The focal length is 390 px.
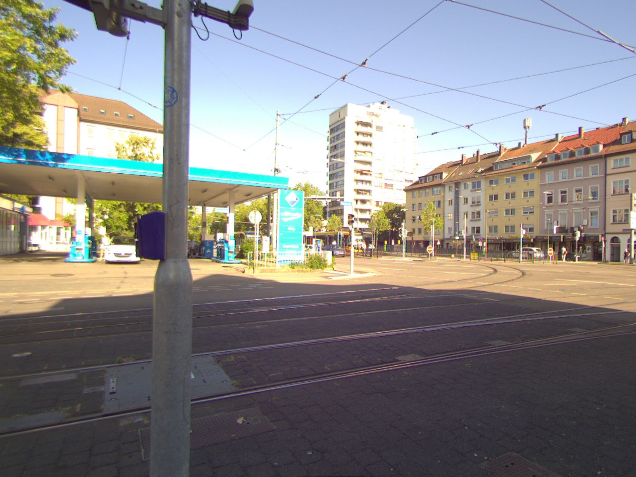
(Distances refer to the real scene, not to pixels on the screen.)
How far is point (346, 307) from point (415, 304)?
5.05 ft

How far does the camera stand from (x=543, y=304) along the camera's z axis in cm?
865

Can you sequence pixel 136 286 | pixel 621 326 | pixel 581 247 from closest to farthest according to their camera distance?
1. pixel 621 326
2. pixel 136 286
3. pixel 581 247

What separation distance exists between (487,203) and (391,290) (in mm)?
65936

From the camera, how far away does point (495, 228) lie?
68352 mm

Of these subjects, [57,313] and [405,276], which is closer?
[57,313]

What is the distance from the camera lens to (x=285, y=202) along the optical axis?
1992 centimetres

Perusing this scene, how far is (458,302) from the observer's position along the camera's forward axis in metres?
9.01

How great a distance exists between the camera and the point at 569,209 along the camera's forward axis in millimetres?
56621

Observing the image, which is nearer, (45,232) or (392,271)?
(392,271)

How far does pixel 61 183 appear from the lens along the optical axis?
87.4 feet

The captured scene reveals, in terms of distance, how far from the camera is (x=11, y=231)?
33991mm

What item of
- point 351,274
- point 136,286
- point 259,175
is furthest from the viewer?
point 259,175

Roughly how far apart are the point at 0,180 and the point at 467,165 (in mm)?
72844

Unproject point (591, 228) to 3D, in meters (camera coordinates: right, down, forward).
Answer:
(39.24, -1.39, 53.62)

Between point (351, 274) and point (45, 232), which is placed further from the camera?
point (45, 232)

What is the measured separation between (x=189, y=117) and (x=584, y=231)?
6453 centimetres

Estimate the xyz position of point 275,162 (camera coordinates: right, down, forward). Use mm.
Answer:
(-3449, -6013, 32741)

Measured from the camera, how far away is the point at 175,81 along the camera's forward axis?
166 cm

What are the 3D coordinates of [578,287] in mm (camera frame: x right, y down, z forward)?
(8416, 1525, 12083)

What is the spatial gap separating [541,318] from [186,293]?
8.39 metres

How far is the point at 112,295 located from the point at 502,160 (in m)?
70.3

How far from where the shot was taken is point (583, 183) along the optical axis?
54842 mm
